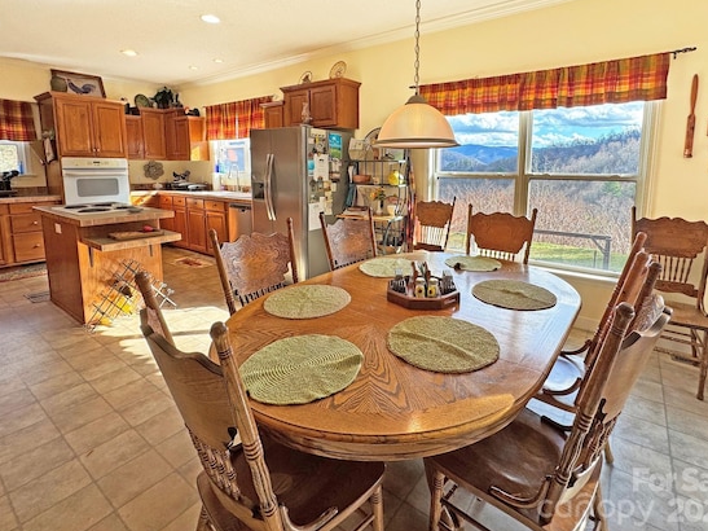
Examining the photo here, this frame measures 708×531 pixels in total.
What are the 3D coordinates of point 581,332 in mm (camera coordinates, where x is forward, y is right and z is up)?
(3466, 1872, -548)

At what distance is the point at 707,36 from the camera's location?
9.06 feet

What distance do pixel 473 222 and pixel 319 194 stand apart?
2.04 meters

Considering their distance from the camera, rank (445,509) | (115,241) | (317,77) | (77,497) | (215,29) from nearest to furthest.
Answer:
1. (445,509)
2. (77,497)
3. (115,241)
4. (215,29)
5. (317,77)

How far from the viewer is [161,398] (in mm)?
2469

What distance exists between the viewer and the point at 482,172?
3958mm

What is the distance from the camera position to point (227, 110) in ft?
20.3

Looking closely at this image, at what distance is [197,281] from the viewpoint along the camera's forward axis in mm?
4874

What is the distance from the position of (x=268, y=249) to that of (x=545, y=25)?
116 inches

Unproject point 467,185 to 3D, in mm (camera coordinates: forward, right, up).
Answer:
(4074, 1100, 769)

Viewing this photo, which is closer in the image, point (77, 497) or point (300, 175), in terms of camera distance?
point (77, 497)

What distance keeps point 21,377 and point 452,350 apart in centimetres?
285

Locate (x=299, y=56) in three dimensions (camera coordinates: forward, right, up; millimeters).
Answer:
(5095, -658, 2527)

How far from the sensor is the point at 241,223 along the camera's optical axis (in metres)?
5.48

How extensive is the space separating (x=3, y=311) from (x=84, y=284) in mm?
1079

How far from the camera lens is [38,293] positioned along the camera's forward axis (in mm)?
4398

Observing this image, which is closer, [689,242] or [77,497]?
[77,497]

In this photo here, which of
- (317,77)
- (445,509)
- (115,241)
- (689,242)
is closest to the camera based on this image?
(445,509)

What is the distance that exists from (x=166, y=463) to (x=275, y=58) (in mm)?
4845

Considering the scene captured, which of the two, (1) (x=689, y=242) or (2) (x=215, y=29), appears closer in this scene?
(1) (x=689, y=242)

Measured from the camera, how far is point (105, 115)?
571cm

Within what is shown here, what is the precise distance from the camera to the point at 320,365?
3.97ft

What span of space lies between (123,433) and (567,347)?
2950 mm
